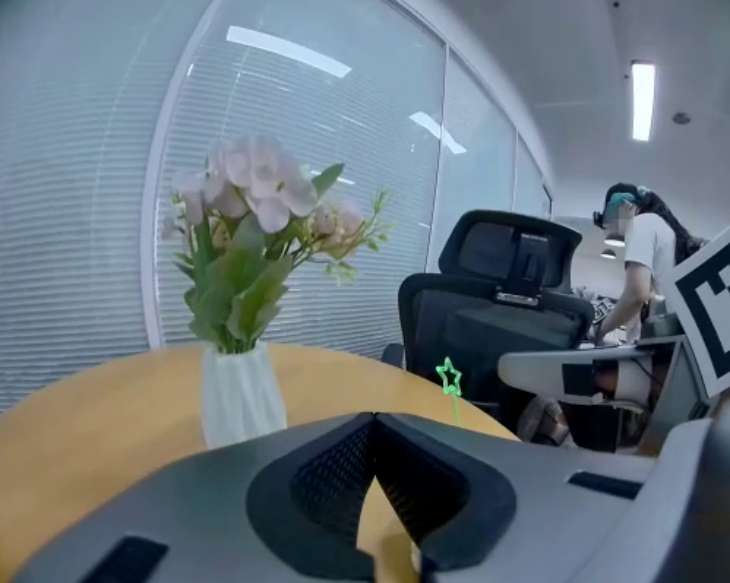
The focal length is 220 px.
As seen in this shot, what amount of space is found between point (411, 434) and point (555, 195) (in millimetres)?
4478

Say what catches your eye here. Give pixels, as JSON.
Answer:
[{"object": "star", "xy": [448, 376]}]

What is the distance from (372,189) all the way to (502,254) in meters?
0.588

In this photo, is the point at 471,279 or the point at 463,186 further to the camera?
the point at 463,186

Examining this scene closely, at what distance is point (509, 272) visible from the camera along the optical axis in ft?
1.312

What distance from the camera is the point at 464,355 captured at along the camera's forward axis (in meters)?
0.542

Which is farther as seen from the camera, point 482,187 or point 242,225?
point 482,187

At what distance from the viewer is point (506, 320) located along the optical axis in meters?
0.449

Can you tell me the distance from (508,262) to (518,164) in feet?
6.845

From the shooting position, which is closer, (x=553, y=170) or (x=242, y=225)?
(x=242, y=225)

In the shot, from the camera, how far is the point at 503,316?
17.59 inches

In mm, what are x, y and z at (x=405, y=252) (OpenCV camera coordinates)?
(187, -184, 1002)

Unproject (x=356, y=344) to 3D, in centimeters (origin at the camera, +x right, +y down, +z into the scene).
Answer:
(-3.9, 22.5, 92.5)

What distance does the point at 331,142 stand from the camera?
2.288 ft

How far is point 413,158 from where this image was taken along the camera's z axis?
92.0 centimetres

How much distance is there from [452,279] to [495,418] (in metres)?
0.448

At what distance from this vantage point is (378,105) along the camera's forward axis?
75.8 cm

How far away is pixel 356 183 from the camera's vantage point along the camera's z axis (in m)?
0.787
